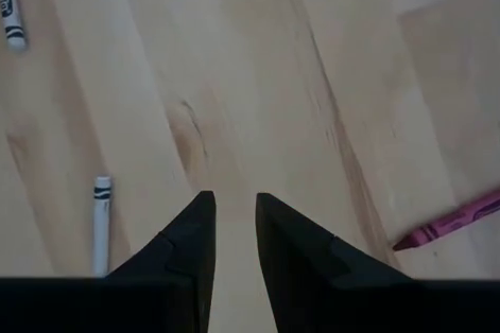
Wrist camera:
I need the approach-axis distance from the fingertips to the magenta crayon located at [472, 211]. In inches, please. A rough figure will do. Roughly 3 in.
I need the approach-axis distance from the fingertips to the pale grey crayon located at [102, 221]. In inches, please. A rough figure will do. Roughly 3 in.
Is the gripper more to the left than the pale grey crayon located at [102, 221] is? No.
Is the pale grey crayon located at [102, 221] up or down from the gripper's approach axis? Down.
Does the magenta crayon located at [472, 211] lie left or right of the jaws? Right.
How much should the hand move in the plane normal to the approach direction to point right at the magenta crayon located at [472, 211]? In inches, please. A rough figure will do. Right: 5 in; down: 2 in.
